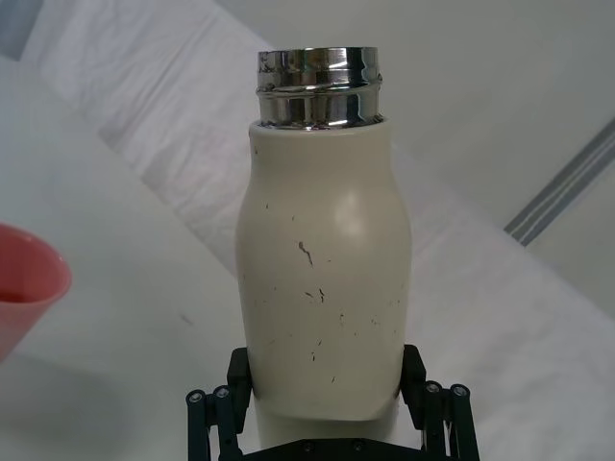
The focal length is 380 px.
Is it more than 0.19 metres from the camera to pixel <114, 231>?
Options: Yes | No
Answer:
Yes
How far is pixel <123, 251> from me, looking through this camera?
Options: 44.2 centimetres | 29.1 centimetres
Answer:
44.2 centimetres
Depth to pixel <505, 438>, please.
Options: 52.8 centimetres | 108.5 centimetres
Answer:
52.8 centimetres
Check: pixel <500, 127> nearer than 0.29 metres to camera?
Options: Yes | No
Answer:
No
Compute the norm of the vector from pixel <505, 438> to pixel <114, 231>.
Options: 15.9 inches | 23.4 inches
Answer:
23.4 inches
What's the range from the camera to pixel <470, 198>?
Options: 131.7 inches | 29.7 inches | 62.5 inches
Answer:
29.7 inches
